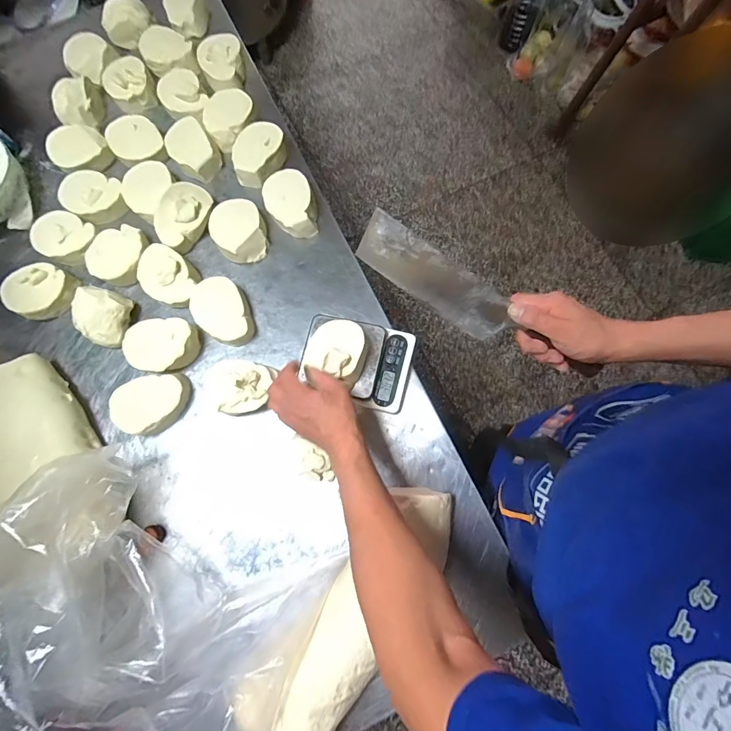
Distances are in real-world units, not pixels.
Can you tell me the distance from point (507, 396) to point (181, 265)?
1.23m

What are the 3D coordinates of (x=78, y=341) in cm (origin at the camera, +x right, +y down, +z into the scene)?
(-51.2, -4.3, 71.9)

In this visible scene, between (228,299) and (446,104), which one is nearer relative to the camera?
(228,299)

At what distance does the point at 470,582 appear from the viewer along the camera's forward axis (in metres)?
0.63

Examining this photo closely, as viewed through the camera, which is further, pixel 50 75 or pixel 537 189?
pixel 537 189

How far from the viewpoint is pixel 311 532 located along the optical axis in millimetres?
631

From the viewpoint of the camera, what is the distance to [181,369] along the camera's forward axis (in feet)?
2.27

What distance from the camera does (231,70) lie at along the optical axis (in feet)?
2.70

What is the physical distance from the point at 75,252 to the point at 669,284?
1982mm

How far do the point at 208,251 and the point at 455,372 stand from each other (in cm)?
105.8

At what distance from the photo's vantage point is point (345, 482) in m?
0.44

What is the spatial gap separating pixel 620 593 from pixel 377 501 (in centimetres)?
21.6

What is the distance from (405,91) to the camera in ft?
6.25

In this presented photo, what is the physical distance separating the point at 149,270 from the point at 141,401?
0.23 metres

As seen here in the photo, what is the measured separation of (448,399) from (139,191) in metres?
1.07

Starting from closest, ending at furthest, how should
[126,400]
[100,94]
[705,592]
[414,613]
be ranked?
[705,592], [414,613], [126,400], [100,94]

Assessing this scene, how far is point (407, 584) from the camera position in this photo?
13.66 inches

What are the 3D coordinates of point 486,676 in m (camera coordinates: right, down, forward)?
(0.078, 0.199, 0.258)

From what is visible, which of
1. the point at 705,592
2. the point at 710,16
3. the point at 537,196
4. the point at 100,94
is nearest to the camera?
the point at 705,592

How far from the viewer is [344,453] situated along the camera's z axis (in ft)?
1.51

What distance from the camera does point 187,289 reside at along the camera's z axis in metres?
0.70

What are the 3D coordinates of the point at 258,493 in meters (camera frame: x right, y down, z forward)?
(-0.176, 0.210, 0.663)

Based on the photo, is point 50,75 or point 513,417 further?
point 513,417
